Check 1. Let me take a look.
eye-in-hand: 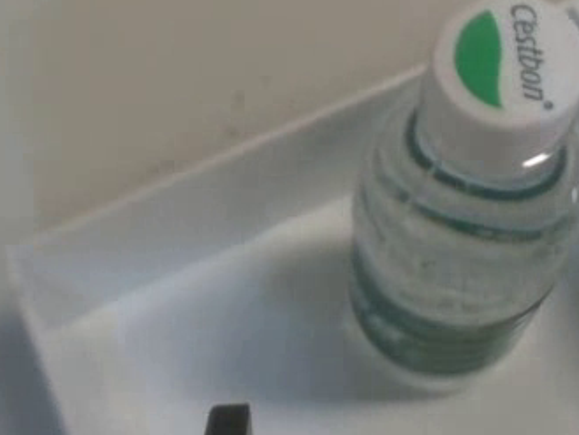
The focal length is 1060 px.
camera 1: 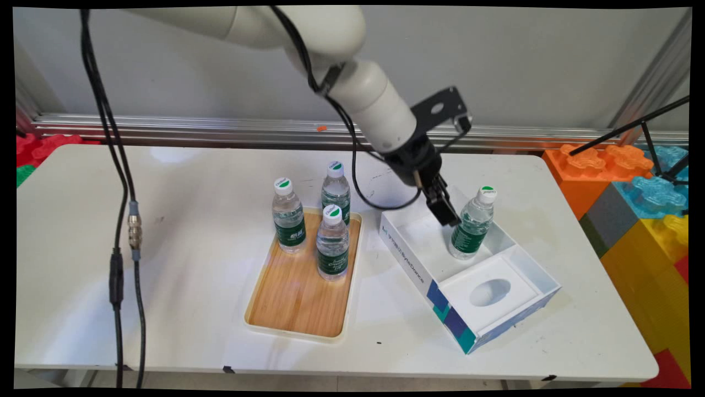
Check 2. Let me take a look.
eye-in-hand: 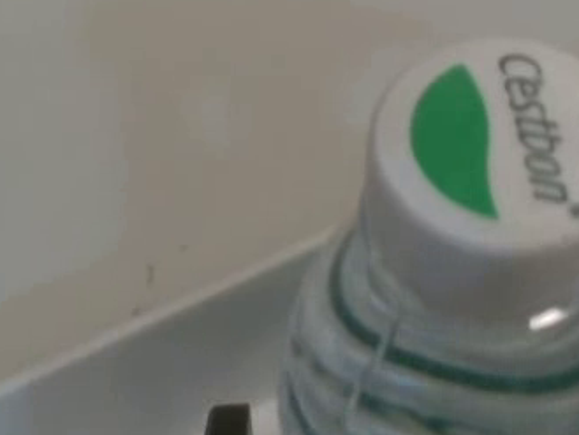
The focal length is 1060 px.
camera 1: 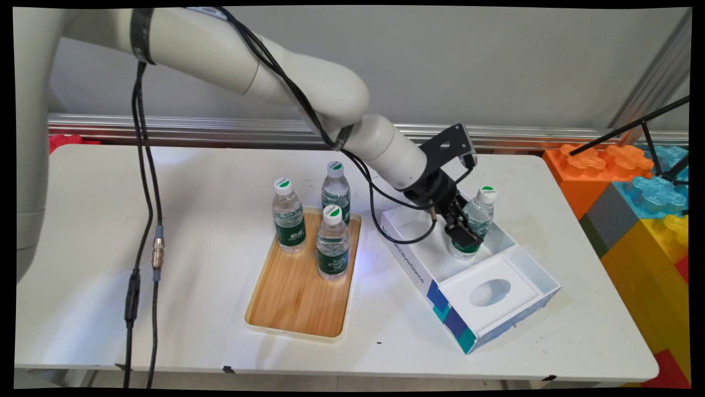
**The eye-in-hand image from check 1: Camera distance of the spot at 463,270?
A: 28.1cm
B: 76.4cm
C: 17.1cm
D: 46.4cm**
A

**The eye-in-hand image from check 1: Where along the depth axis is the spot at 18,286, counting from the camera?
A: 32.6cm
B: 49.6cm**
A

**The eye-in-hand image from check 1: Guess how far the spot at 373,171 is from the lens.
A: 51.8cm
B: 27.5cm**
B

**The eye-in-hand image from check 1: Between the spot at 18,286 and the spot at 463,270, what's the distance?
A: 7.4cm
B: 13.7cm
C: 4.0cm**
B

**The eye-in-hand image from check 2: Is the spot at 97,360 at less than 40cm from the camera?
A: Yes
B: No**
A

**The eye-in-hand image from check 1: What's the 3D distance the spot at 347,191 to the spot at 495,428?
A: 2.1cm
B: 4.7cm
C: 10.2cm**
C

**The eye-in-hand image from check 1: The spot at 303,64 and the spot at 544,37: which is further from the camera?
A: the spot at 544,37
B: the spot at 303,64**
B

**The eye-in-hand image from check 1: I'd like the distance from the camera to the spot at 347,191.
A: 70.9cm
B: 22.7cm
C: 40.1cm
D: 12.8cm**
C

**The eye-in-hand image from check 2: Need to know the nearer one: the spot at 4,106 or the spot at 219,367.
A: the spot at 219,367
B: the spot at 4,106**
A

